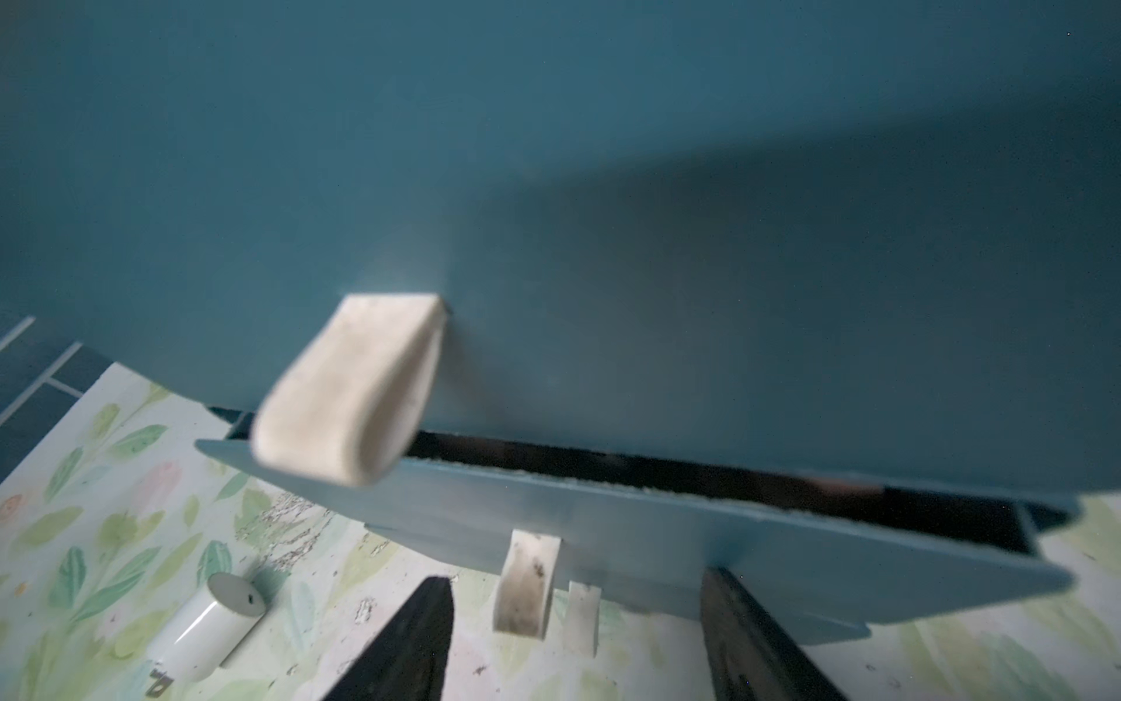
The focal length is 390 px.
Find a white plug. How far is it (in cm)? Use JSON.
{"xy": [205, 624], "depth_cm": 20.1}
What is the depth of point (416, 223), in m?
0.038
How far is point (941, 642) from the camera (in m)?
0.158
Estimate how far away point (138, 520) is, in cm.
28.7
